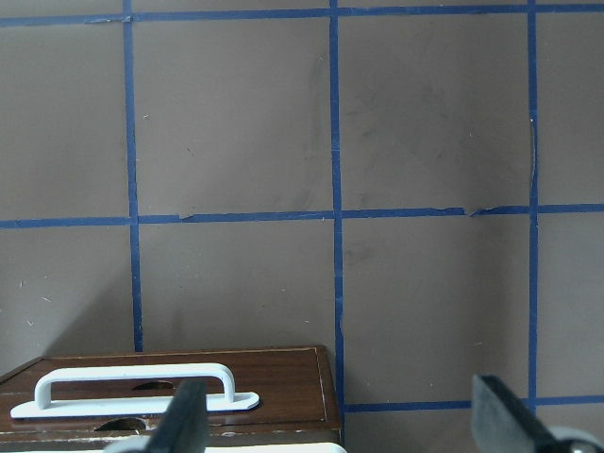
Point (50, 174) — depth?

around 51.8 cm

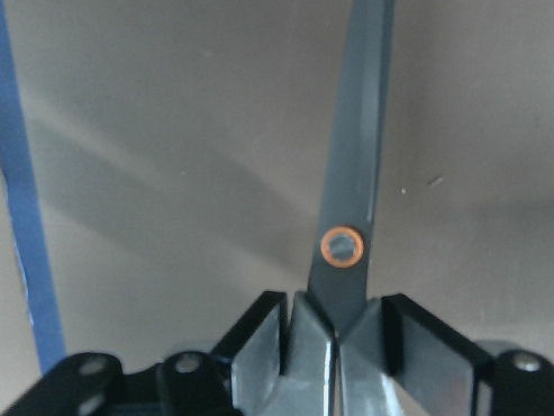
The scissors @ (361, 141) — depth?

around 13.2 cm

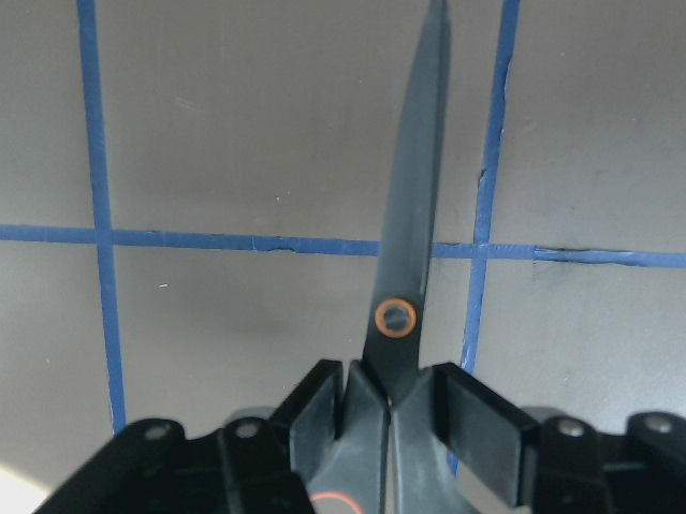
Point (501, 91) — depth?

around 29.9 cm

